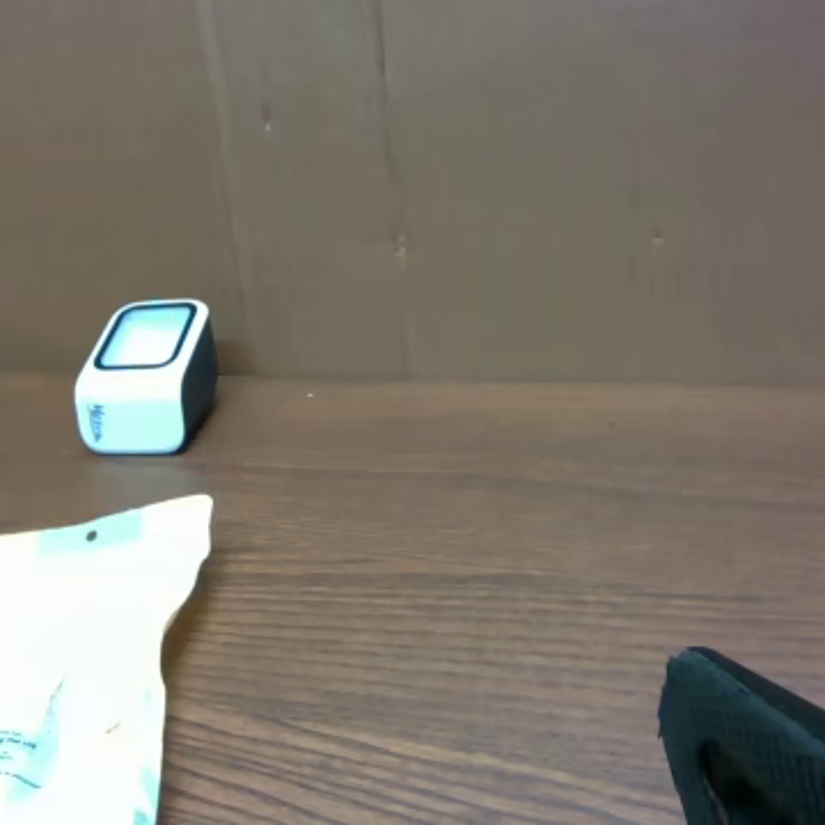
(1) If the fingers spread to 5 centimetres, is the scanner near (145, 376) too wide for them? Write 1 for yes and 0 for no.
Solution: 1
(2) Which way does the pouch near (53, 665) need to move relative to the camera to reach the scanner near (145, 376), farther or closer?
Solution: farther
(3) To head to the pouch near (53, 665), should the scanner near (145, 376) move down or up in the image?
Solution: down
